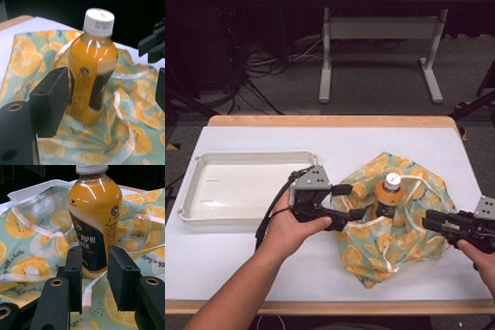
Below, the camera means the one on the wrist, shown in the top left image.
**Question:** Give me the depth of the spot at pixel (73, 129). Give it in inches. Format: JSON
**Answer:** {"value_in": 8.1}

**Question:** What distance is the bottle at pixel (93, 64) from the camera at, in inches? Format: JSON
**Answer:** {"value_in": 6.3}

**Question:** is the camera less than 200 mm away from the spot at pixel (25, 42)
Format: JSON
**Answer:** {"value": false}

